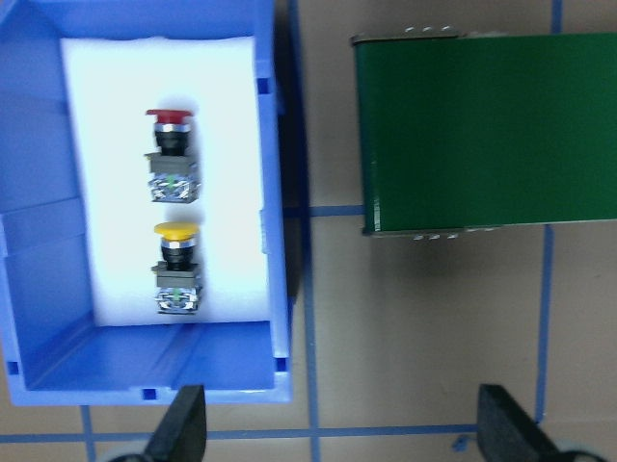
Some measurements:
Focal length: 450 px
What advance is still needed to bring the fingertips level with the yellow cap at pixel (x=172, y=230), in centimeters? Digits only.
22.2
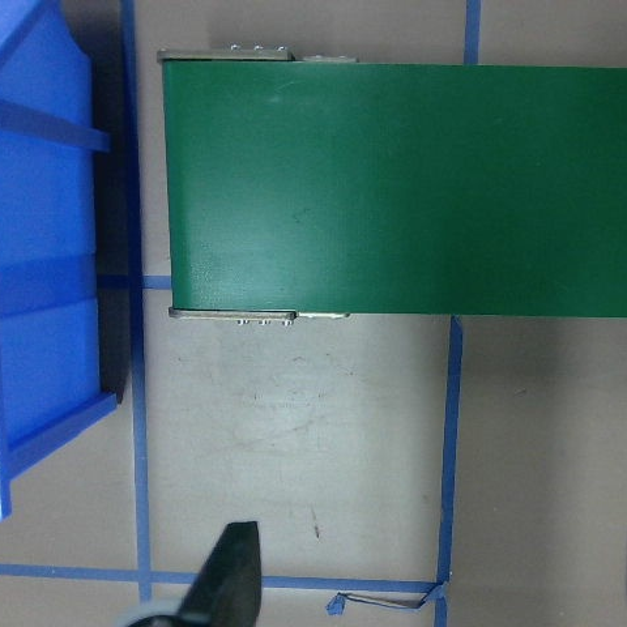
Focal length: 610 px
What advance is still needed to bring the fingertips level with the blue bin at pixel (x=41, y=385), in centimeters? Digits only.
21.8
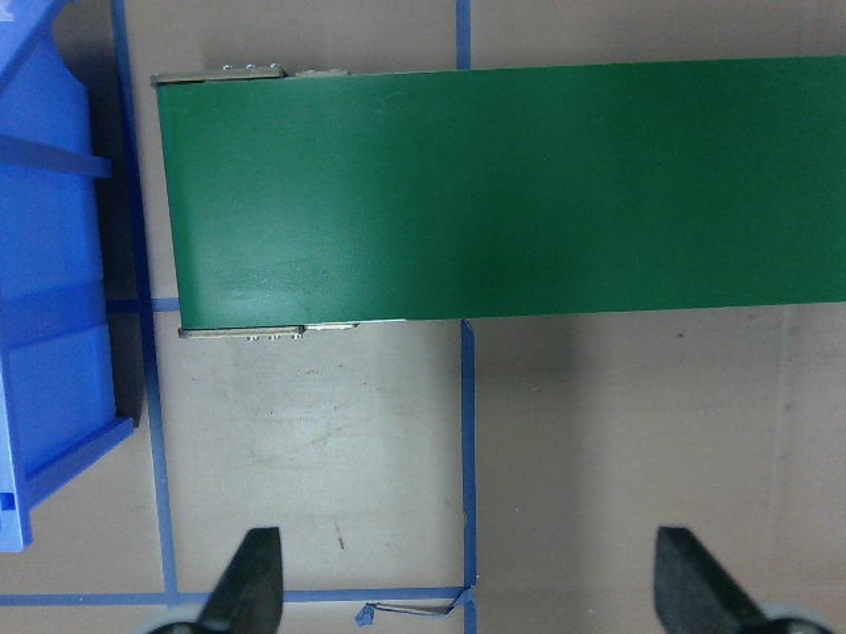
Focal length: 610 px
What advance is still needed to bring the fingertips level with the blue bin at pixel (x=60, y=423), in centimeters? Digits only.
22.6
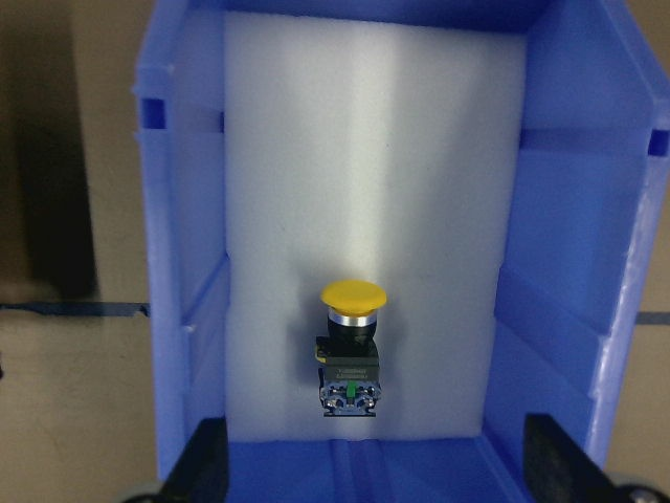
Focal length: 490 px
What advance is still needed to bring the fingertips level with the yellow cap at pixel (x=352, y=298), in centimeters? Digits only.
15.8
